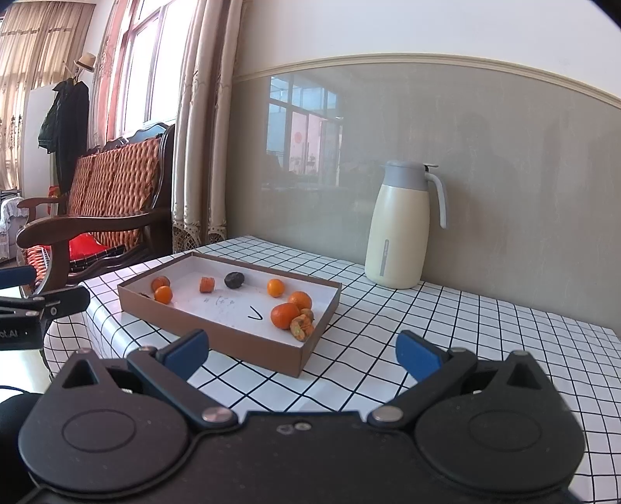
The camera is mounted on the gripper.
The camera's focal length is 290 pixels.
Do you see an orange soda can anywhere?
no
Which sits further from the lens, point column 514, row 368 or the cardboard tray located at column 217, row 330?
the cardboard tray located at column 217, row 330
